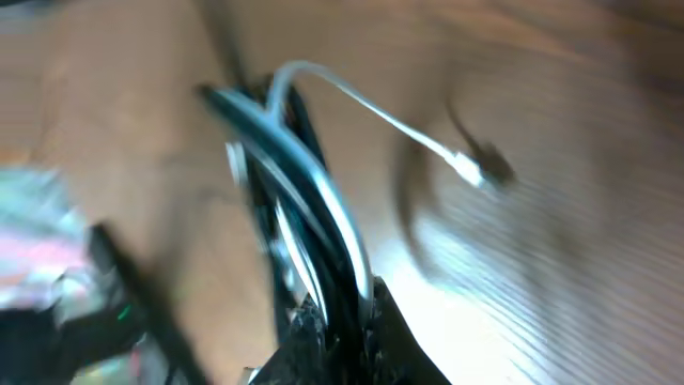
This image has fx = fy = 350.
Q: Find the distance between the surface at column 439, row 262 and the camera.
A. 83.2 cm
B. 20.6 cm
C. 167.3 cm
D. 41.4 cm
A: B.
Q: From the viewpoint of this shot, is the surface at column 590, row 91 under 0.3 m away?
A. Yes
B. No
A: A.
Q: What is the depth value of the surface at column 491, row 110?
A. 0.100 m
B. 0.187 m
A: B.
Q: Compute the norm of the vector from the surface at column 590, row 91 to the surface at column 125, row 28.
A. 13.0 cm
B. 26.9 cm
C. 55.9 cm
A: C.
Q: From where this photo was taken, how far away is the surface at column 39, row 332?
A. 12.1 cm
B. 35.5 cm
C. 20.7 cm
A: B.
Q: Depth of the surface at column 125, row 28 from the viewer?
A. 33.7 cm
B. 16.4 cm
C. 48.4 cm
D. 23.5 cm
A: C.
